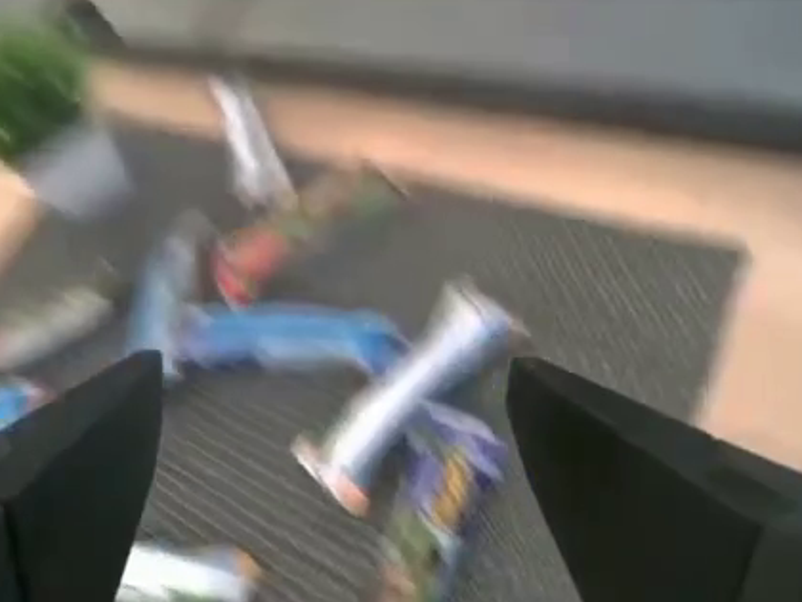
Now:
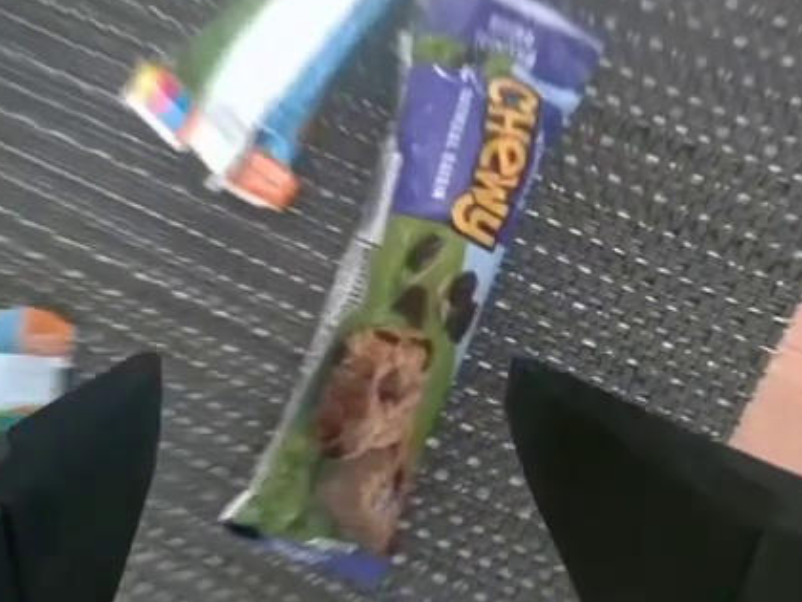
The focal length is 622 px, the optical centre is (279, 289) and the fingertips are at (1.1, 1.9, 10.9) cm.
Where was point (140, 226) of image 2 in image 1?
[294, 516]
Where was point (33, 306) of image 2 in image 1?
[239, 553]
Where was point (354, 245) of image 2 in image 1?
[391, 531]
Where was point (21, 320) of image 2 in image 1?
[232, 559]
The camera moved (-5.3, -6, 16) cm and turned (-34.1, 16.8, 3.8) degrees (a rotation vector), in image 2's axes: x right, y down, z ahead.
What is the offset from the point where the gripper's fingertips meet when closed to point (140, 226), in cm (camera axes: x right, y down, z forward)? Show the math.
In image 1: (294, 516)
Lens distortion: small
Without the rotation = (294, 516) rotated by (34.1, -16.8, -3.8) degrees = (107, 137)
Parallax in y = 137 − 226 = -89 px
Pixels from centre = 137 − 289 = -152 px
Depth = (focal length × move down − pixels from centre × move ahead) / parallax = (622 × (-6) − (-152) × 16) / (-89) = (-3732 − (-2432)) / (-89) = -1300 / (-89) = 14.6 cm
Right of the camera = (x − centre x) × depth / focal length = (140 − 279) × 14.6 / 622 = -3.3 cm
Down from the camera = (y − centre y) × depth / focal length = (226 − 289) × 14.6 / 622 = -1.5 cm
Offset = (right, down, depth) − fingertips = (-3.3, -1.5, 14.6) − (1.1, 1.9, 10.9) = (-4.4, -3.4, 3.7) cm
Between the fingers? no
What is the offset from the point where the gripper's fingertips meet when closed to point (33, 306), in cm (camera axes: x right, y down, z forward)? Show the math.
In image 1: (239, 553)
Lens distortion: small
Without the rotation = (239, 553) rotated by (34.1, -16.8, -3.8) degrees = (56, 177)
Parallax in y = 177 − 306 = -129 px
Pixels from centre = 177 − 289 = -112 px
Depth = (focal length × move down − pixels from centre × move ahead) / parallax = (622 × (-6) − (-112) × 16) / (-129) = (-3732 − (-1792)) / (-129) = -1940 / (-129) = 15.0 cm
Right of the camera = (x − centre x) × depth / focal length = (33 − 279) × 15.0 / 622 = -5.9 cm
Down from the camera = (y − centre y) × depth / focal length = (306 − 289) × 15.0 / 622 = 0.4 cm
Offset = (right, down, depth) − fingertips = (-5.9, 0.4, 15.0) − (1.1, 1.9, 10.9) = (-7.0, -1.5, 4.1) cm
Between the fingers? no
